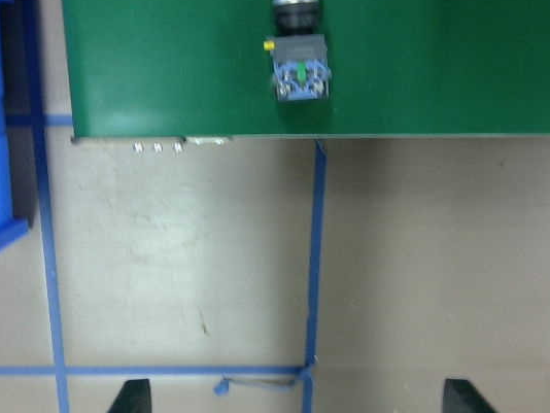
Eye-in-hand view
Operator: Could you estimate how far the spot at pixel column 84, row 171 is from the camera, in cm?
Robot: Roughly 41 centimetres
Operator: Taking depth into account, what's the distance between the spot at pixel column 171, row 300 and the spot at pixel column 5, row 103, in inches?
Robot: Roughly 9 inches
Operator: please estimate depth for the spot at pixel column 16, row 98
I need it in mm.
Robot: Roughly 391 millimetres
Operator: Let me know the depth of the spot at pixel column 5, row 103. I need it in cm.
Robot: Roughly 39 centimetres
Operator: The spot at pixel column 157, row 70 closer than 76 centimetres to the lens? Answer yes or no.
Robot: Yes
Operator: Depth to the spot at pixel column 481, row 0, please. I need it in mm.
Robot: Roughly 327 millimetres
